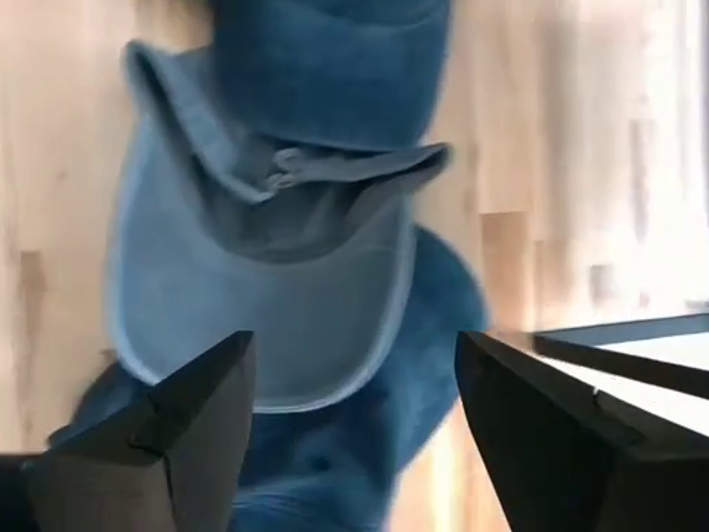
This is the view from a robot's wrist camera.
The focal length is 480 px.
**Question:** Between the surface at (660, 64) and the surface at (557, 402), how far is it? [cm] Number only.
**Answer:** 43.1

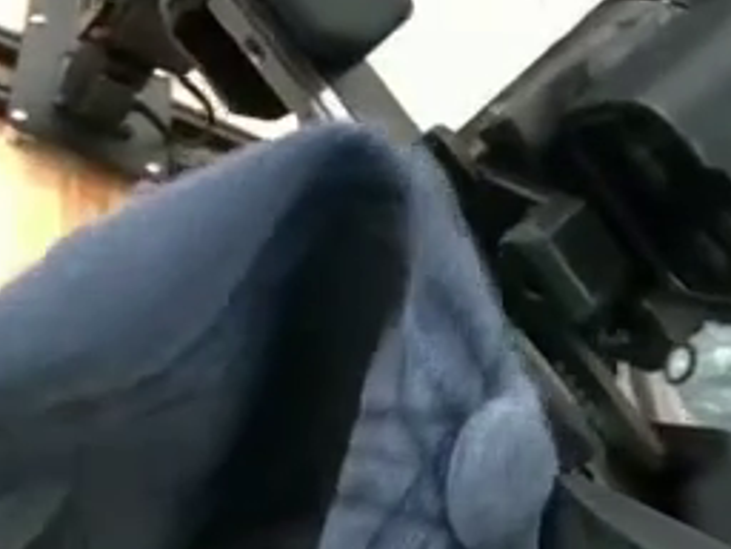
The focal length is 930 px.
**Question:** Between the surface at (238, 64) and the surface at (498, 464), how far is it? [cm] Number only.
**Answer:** 14.4

